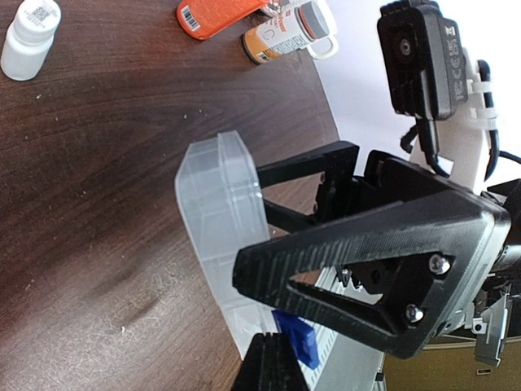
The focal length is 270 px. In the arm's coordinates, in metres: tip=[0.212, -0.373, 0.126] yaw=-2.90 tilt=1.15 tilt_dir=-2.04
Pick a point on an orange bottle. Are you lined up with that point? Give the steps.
Orange bottle: pixel (203, 18)
Going straight down, the gripper lands at: (270, 346)
Gap right in the image ~ -0.003 m
Gap up in the image ~ 0.264 m
Image right, in the arm's axes = (cos(yaw), sin(yaw)) = (cos(-2.90), sin(-2.90)) = (-0.971, -0.239)
Image up, in the arm's axes = (-sin(yaw), cos(yaw)) = (0.239, -0.971)
Move = gap right * image right + gap up * image up = -0.003 * (-0.971, -0.239) + 0.264 * (0.239, -0.971) = (0.066, -0.256) m
New position = tip + move = (0.212, -0.373) + (0.066, -0.256) = (0.278, -0.629) m
Distance to move = sqrt(0.066**2 + (-0.256)**2) = 0.264 m
Lined up (within 0.02 m)? 0.264 >= 0.02, so no
